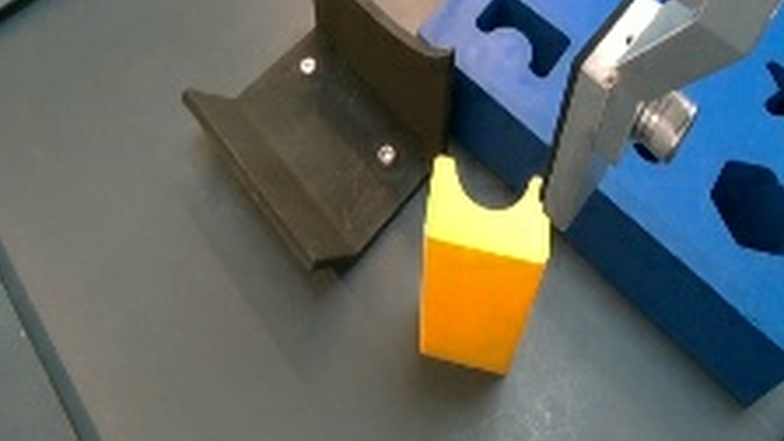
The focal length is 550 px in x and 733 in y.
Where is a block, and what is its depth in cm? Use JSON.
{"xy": [484, 271], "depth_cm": 21.8}
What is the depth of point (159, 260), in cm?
31.2
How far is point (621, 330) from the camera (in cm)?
29.6
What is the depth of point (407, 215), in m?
0.33
